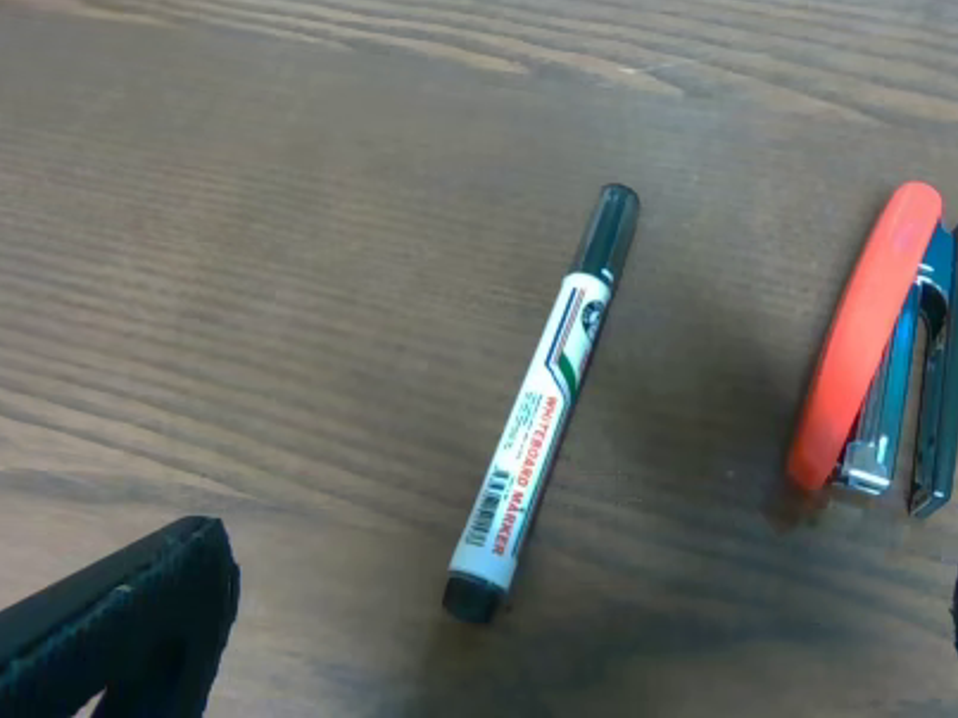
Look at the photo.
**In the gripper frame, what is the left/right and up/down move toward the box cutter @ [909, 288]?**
right: 9.4 cm, down: 2.6 cm

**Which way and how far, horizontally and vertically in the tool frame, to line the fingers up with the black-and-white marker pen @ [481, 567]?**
left: 2.5 cm, down: 6.9 cm

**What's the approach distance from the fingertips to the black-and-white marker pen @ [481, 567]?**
~6.7 cm

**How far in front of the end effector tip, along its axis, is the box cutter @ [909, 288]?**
~13.1 cm

